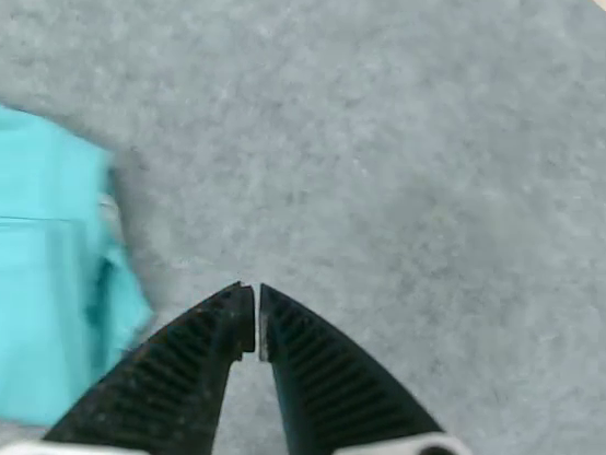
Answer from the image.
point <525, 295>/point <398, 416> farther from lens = point <525, 295>
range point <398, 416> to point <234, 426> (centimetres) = 19.6
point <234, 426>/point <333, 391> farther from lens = point <234, 426>
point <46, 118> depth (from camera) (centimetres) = 22.7
